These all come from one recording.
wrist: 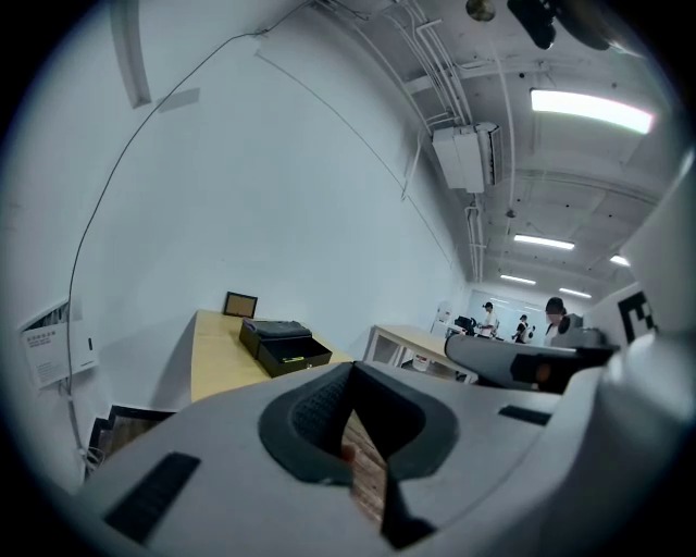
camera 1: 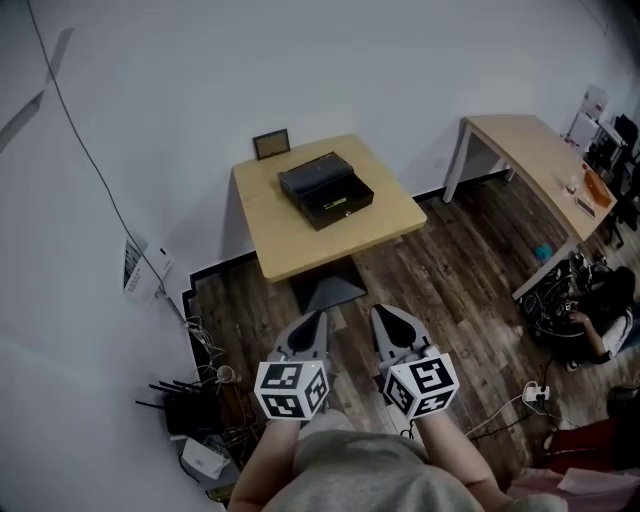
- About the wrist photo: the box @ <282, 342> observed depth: 21.0 inches
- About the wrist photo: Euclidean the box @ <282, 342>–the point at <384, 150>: 63.1 inches
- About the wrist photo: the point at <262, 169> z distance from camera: 25.9 inches
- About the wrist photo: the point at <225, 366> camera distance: 13.8 inches
